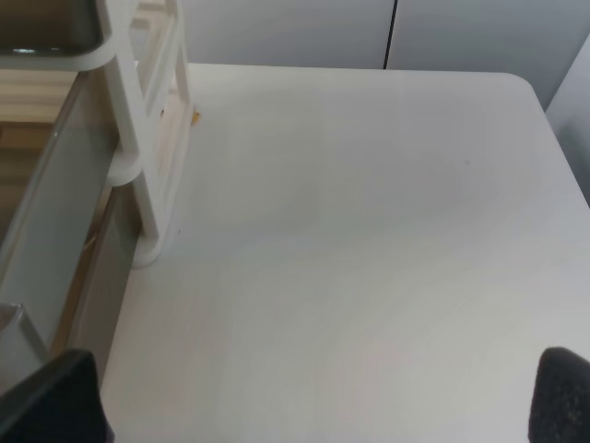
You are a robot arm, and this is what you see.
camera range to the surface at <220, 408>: 377 millimeters
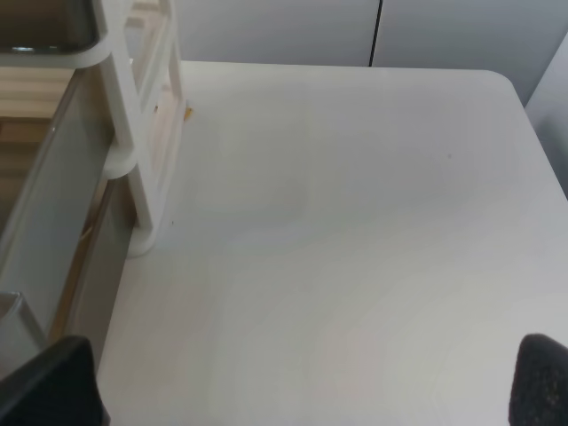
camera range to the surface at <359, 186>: 512 millimeters
